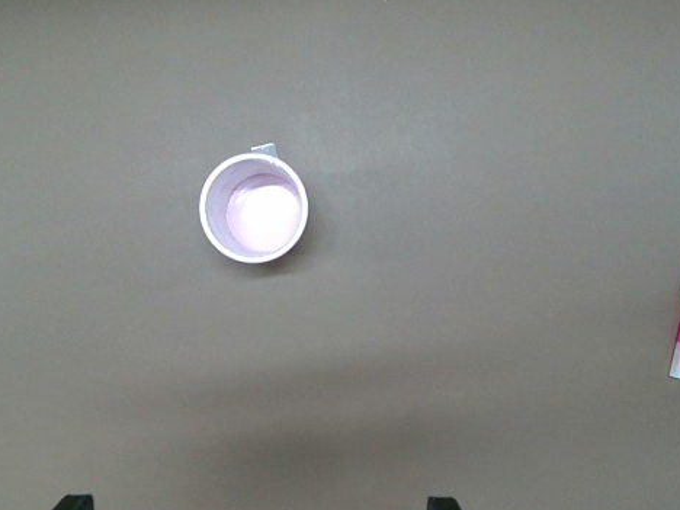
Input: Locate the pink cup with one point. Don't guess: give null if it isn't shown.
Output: (252, 209)
